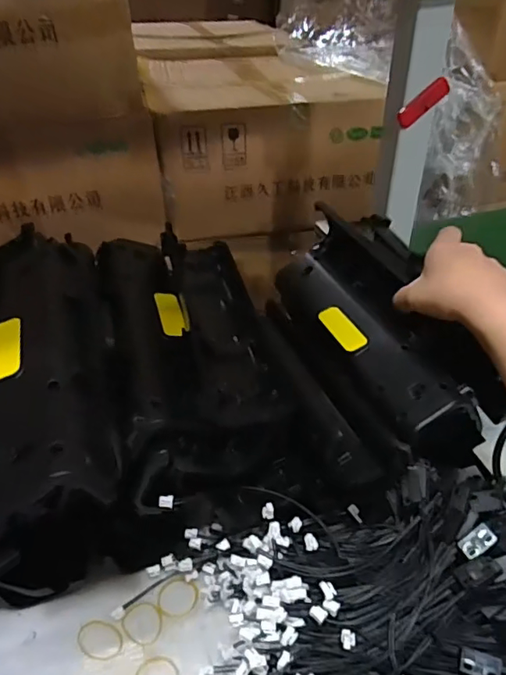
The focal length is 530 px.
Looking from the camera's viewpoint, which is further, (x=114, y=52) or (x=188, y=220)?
(x=188, y=220)

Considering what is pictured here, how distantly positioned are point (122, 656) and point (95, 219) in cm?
80.8

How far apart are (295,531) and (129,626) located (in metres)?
0.14

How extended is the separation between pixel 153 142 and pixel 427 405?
74.4 cm

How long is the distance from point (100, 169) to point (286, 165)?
0.35 meters

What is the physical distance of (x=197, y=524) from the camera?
1.452 ft

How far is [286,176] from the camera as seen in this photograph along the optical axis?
1.06 metres

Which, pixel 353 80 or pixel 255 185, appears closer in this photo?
pixel 255 185

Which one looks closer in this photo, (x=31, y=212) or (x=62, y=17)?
(x=62, y=17)

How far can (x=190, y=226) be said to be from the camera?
1089 mm

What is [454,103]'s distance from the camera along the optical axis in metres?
1.12

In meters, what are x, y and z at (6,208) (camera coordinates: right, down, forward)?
(-0.434, -0.228, 0.937)

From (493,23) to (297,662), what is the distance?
3.853 feet

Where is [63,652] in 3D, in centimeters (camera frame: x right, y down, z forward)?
(-13.3, 22.2, 37.4)

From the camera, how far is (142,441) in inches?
14.46

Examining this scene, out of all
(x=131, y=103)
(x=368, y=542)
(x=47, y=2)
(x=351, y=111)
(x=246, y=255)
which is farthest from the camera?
(x=246, y=255)

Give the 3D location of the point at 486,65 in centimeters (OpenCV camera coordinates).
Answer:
(47.5, -55.5, 108.4)

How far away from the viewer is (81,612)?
0.39 metres

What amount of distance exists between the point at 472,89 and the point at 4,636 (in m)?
1.21

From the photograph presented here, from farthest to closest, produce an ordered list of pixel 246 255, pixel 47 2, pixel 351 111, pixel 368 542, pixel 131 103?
pixel 246 255 → pixel 351 111 → pixel 131 103 → pixel 47 2 → pixel 368 542

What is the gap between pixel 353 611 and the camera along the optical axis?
35.8cm

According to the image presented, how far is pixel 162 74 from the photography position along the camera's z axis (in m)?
1.26

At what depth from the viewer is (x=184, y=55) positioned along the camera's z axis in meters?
1.38
